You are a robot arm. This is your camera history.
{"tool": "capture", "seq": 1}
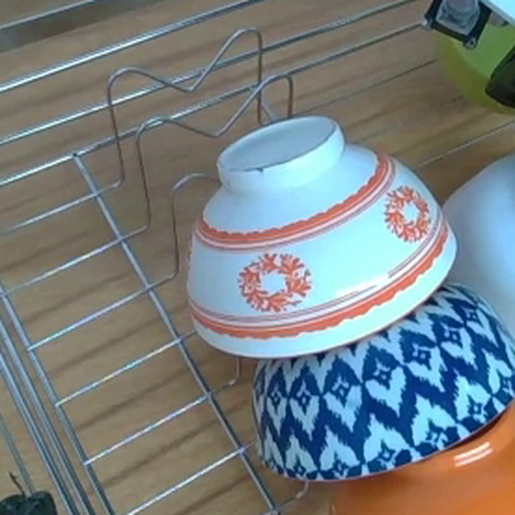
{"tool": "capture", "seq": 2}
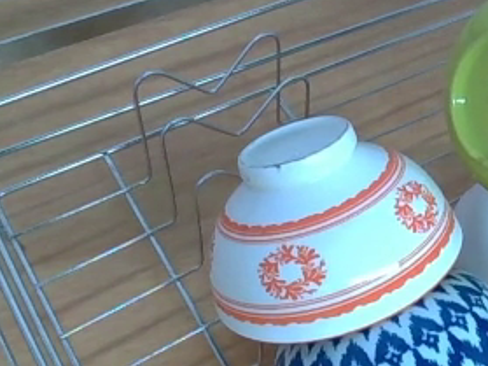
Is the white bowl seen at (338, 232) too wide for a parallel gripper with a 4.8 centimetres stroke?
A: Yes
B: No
A: Yes

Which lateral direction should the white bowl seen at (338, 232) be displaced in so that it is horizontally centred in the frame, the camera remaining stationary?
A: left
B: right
A: left

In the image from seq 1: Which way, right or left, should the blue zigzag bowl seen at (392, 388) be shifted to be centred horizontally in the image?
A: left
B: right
A: left

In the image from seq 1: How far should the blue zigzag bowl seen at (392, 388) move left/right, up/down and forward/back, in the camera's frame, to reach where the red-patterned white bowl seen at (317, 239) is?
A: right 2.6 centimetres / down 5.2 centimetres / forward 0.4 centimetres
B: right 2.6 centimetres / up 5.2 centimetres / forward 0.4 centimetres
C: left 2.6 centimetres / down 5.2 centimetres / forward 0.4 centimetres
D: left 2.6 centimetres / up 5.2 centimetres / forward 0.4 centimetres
D: left 2.6 centimetres / up 5.2 centimetres / forward 0.4 centimetres

